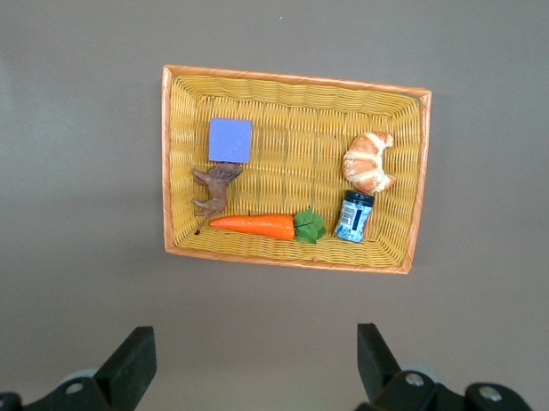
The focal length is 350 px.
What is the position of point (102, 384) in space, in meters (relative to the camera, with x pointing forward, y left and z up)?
(0.113, 0.056, -0.059)

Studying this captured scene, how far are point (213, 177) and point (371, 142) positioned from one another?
0.830ft

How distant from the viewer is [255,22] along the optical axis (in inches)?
21.44

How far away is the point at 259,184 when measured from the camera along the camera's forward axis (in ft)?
1.912

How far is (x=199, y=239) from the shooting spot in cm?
56.2

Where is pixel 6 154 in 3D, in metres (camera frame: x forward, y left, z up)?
(0.585, 0.453, 0.087)

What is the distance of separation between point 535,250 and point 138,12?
2.568 ft

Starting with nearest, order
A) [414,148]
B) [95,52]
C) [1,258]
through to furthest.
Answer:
[414,148], [95,52], [1,258]

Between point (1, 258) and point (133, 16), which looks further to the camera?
point (1, 258)

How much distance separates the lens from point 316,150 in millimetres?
571

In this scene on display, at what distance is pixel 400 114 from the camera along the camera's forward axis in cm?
53.3

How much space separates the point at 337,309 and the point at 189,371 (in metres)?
0.301

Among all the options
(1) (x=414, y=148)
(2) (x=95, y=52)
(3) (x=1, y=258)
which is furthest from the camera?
(3) (x=1, y=258)

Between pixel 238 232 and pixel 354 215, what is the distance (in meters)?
0.193

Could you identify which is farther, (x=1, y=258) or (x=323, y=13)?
(x=1, y=258)

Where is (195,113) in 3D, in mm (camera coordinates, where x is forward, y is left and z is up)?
(556, 127, 148)

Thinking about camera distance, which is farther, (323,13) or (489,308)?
(489,308)

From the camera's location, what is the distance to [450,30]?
540 mm

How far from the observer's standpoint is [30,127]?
1.894 ft

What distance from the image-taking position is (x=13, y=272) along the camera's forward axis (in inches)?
24.33

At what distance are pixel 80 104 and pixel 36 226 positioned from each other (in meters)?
0.228

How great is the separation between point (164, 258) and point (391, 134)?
17.30 inches

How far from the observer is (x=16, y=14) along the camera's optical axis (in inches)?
21.61
